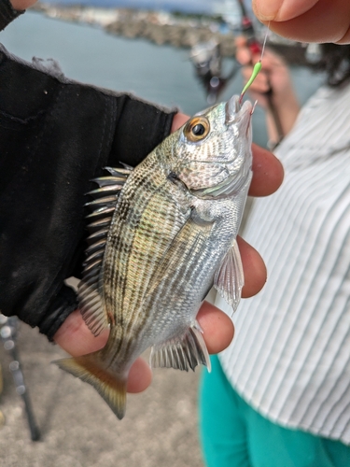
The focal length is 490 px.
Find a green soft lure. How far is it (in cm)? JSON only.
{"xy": [251, 77], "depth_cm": 19.3}
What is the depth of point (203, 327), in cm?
22.5
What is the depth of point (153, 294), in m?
0.21
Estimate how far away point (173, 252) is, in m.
0.21
